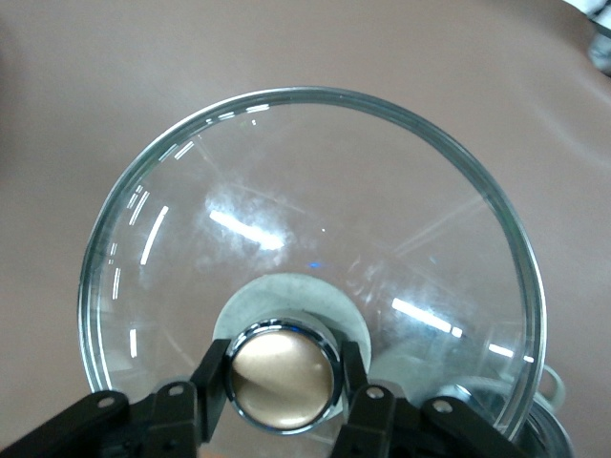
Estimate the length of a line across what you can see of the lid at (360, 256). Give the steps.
Actual size ≈ 23.4 cm
Opposite edges: (94, 231), (538, 274)
Size in pixels = √((538 - 94)² + (274 - 231)²) = 446 px
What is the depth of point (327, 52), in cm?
48.7
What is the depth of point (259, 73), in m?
0.495
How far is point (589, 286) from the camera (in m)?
0.510
